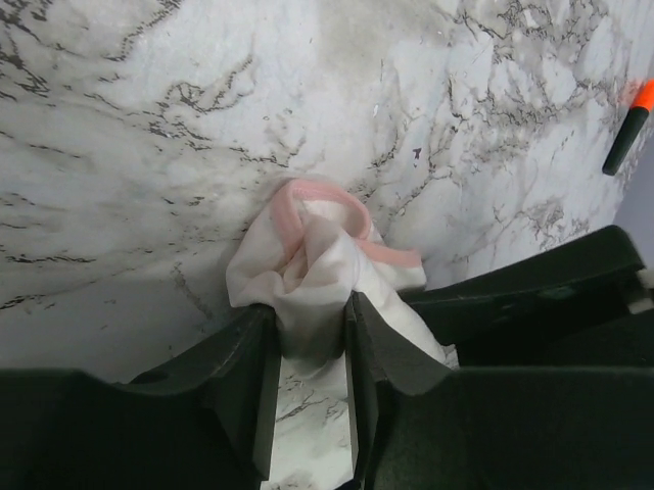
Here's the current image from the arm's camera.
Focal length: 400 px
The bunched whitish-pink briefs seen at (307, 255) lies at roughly 13 centimetres from the camera.
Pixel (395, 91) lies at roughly 16 centimetres from the camera.
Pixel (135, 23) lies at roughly 9 centimetres from the camera.
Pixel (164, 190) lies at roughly 11 centimetres from the camera.
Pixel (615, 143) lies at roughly 44 centimetres from the camera.
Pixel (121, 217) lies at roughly 10 centimetres from the camera.
